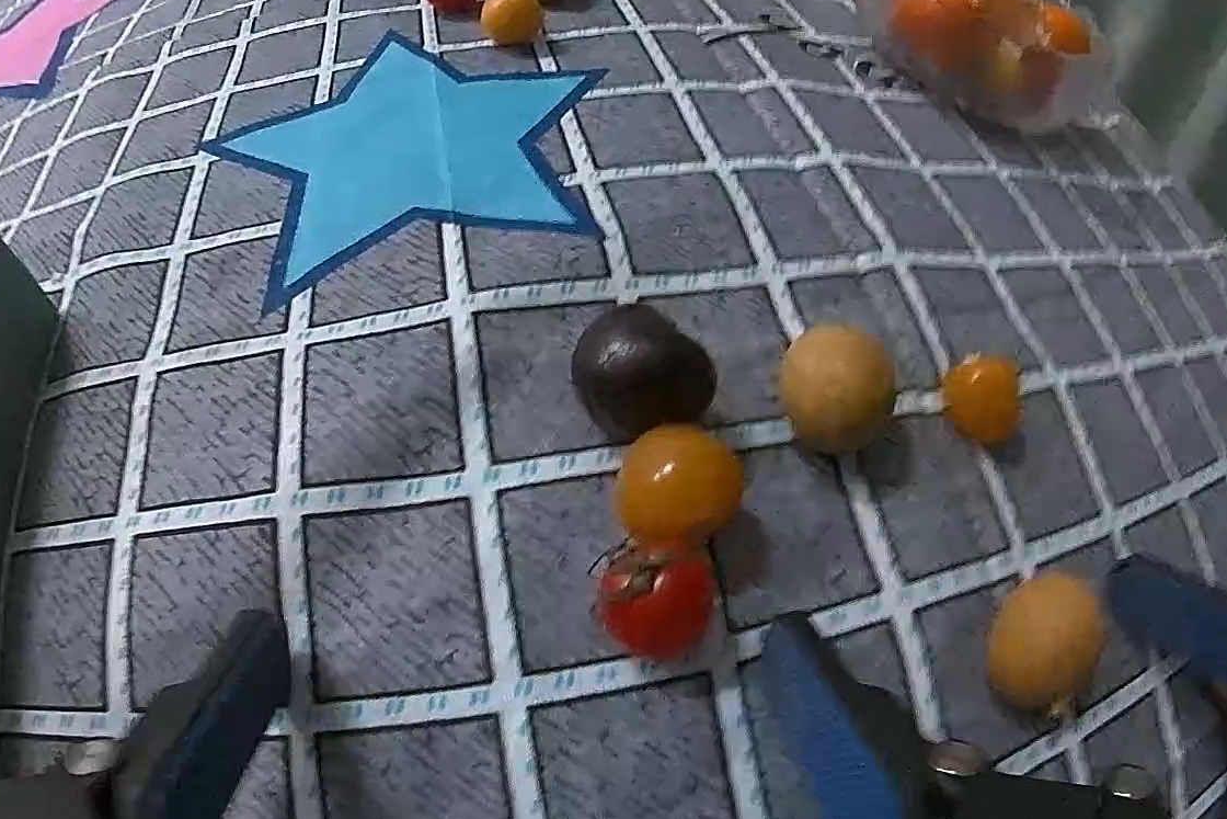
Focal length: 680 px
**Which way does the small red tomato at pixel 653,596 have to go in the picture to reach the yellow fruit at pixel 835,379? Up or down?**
up

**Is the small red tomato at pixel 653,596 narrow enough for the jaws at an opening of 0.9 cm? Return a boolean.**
false

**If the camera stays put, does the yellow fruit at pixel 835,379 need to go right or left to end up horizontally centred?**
left

